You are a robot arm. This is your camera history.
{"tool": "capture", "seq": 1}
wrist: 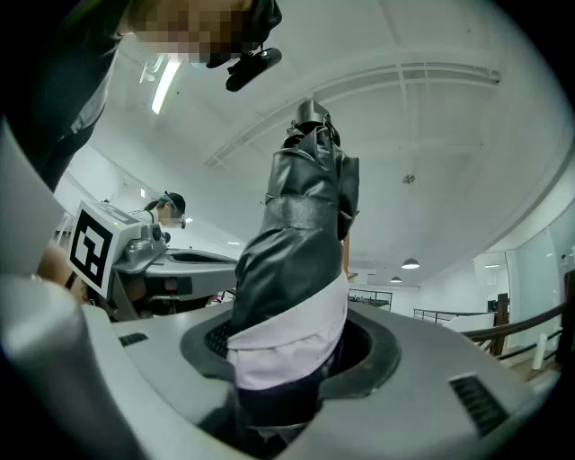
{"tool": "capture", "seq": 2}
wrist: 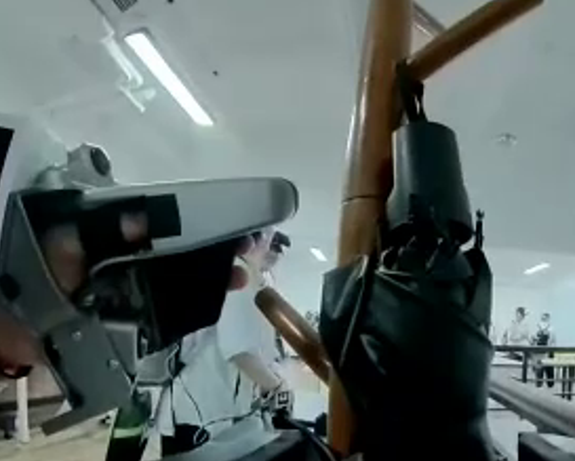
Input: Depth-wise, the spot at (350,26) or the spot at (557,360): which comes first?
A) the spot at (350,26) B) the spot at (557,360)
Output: A
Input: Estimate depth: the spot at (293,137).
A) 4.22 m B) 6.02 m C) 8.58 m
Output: A
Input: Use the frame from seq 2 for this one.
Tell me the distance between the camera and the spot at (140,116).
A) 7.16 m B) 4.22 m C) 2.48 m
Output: B
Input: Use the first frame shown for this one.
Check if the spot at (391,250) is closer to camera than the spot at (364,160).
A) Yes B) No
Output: B
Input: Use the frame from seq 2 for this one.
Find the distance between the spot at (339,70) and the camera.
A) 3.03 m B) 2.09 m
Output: A
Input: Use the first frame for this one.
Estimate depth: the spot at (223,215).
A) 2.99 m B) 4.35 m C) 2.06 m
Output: B
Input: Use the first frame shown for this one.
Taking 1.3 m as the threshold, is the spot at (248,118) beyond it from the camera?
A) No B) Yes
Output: B
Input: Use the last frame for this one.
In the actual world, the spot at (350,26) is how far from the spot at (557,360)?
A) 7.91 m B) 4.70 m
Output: B
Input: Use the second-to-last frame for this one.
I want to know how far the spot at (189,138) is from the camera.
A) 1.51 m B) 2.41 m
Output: B
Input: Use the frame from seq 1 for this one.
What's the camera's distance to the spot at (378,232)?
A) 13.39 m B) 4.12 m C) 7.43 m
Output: B
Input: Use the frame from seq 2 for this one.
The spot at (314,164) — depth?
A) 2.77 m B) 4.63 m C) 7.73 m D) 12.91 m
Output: B
